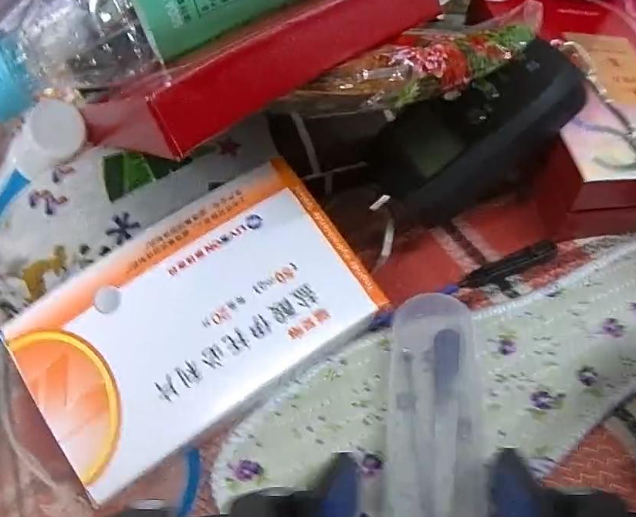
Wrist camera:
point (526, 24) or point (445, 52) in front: Point (445, 52).
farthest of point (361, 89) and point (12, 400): Point (12, 400).
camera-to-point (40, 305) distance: 17 centimeters.
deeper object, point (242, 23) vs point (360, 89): Point (242, 23).
